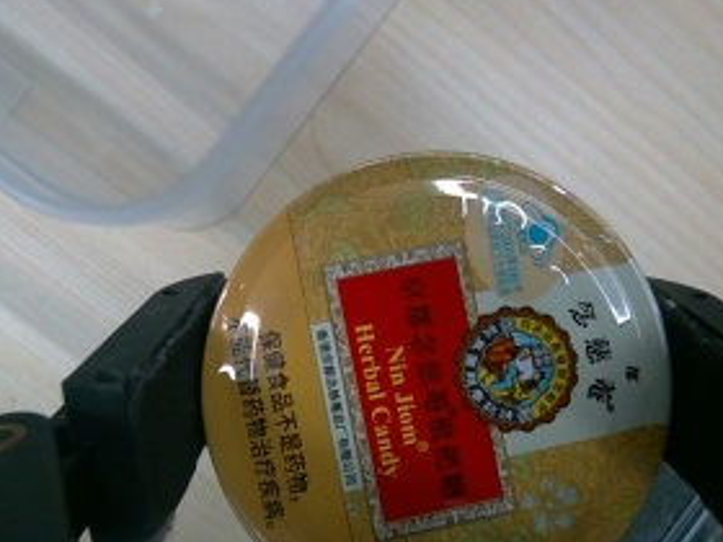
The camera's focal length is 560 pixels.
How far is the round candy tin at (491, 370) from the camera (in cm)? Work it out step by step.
True size: about 6.0 cm
Edge pixels: (205, 370), (667, 370)
Size in pixels = 667 - 205 = 462 px
Distance = focal length * true size / size in pixels = 560 * 6.0 / 462 = 7.3 cm
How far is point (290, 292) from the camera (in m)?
0.07
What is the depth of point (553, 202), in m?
0.07
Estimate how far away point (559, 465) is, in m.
0.07
